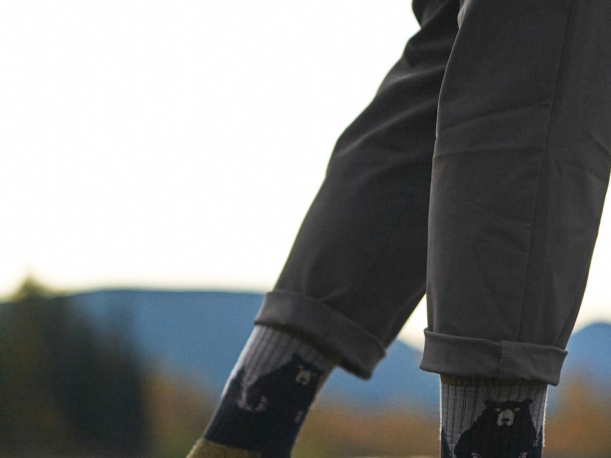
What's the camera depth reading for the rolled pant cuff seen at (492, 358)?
Roughly 145 cm.
